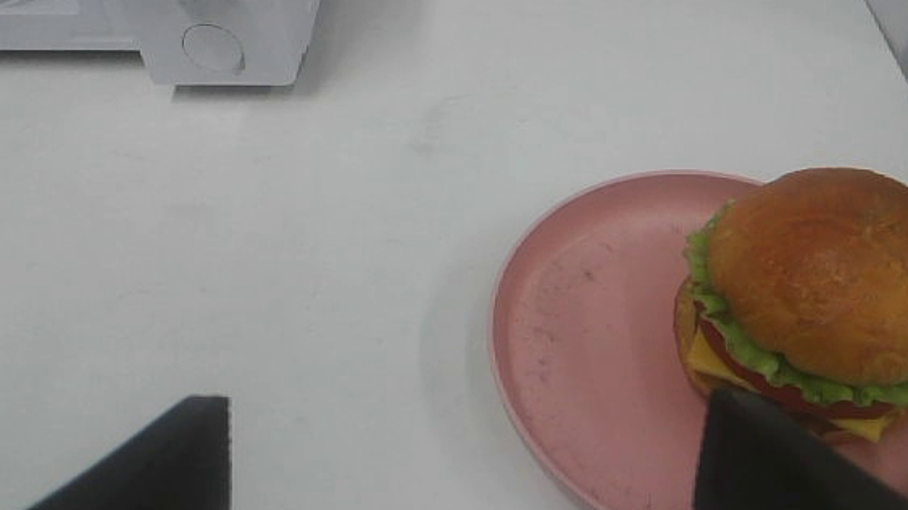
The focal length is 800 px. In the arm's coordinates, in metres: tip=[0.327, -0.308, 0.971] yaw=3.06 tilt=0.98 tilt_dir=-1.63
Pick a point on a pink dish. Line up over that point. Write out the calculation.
Pink dish: at (594, 354)
Spot straight below the gripper: below the picture
Offset right in the picture ≈ 0.065 m
Offset up in the picture ≈ 0.142 m
Picture right, in the arm's axes = (cos(yaw), sin(yaw)) = (cos(3.06), sin(3.06)) = (-0.997, 0.082)
Picture up, in the arm's axes = (-sin(yaw), cos(yaw)) = (-0.082, -0.997)
Move = offset right · picture right + offset up · picture up = 0.065 · (-0.997, 0.082) + 0.142 · (-0.082, -0.997) = (-0.076, -0.136) m
Target = tip + move = (0.327, -0.308) + (-0.076, -0.136) = (0.251, -0.444) m
Distance to move = √((-0.076)² + (-0.136)²) = 0.156 m
Lined up before moving (within 0.02 m)? 0.156 ≥ 0.02, so no
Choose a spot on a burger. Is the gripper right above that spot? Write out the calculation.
Burger: at (834, 302)
Spot straight below the gripper: below the picture
Offset right in the picture ≈ 0.137 m
Offset up in the picture ≈ 0.109 m
Picture right, in the arm's axes = (cos(yaw), sin(yaw)) = (cos(3.06), sin(3.06)) = (-0.997, 0.082)
Picture up, in the arm's axes = (-sin(yaw), cos(yaw)) = (-0.082, -0.997)
Move = offset right · picture right + offset up · picture up = 0.137 · (-0.997, 0.082) + 0.109 · (-0.082, -0.997) = (-0.146, -0.097) m
Target = tip + move = (0.327, -0.308) + (-0.146, -0.097) = (0.181, -0.405) m
Distance to move = √((-0.146)² + (-0.097)²) = 0.175 m
Lined up (within 0.02 m)? 0.175 ≥ 0.02, so no
